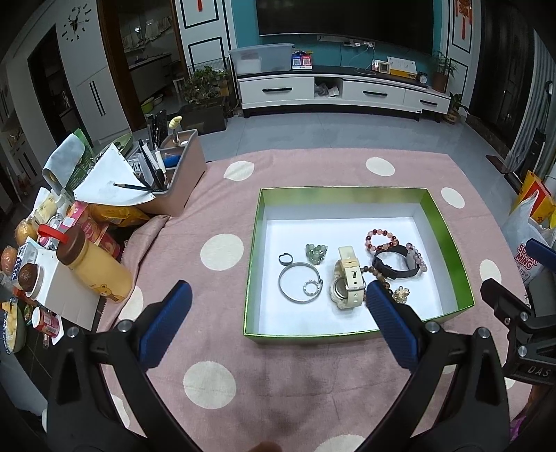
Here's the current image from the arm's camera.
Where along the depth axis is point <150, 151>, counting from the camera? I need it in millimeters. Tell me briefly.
Depth: 346 mm.

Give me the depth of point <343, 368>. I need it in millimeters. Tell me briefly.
Roughly 206 mm.

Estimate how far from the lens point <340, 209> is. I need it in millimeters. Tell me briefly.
Point <340, 209> sits about 333 mm away.

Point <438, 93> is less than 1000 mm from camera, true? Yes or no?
no

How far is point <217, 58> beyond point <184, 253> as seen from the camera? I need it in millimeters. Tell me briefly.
Depth difference is 1114 mm.

